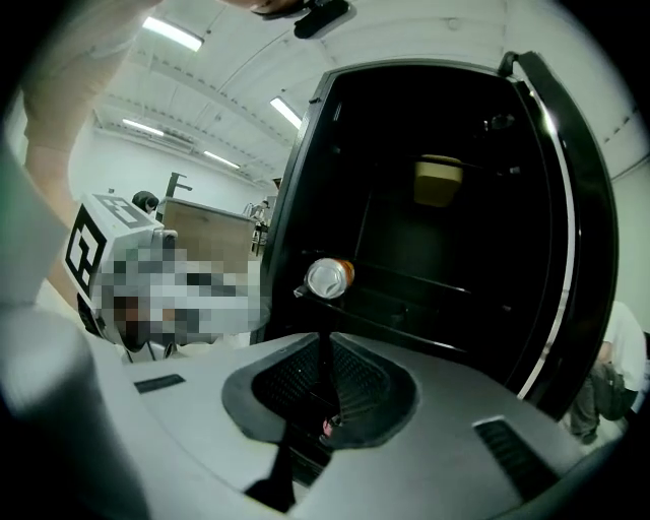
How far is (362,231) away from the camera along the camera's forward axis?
1.464 ft

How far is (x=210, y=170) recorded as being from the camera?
4267 mm

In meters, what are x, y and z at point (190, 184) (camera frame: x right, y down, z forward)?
(-4.429, -2.422, 3.869)

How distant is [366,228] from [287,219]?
28.5 centimetres

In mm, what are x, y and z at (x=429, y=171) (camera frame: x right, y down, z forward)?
(208, -170, 246)

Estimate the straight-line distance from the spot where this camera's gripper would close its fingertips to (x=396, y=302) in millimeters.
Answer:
356

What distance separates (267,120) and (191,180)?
3.600 m

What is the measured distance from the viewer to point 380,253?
1.379 ft

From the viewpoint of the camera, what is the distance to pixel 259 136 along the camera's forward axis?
9.591ft

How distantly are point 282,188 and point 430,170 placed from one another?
282 mm

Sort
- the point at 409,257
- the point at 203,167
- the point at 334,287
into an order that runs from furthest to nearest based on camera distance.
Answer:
the point at 203,167, the point at 409,257, the point at 334,287

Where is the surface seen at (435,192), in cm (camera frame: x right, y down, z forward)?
(25.2, -14.7, 28.9)

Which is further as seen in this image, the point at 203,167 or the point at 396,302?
the point at 203,167

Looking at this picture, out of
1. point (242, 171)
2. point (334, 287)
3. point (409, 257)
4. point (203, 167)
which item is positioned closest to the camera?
point (334, 287)

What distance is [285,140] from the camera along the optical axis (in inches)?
119.34

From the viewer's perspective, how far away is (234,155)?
147.07 inches

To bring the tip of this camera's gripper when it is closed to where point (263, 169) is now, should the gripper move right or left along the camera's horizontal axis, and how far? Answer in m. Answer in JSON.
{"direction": "left", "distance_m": 2.059}

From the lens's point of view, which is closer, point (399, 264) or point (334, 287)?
point (334, 287)

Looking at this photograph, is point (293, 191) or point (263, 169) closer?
point (293, 191)

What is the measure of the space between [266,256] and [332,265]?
0.329 ft

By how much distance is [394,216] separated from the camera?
0.404 meters

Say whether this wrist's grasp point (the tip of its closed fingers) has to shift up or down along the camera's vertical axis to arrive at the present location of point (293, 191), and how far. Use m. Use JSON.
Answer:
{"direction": "up", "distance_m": 0.152}

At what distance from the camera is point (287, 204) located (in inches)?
8.68

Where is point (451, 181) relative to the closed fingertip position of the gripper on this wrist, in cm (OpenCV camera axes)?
(25.5, -20.1, 12.4)

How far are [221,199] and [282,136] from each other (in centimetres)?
349.0

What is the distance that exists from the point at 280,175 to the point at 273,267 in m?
5.644

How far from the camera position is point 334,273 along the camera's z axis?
0.217 meters
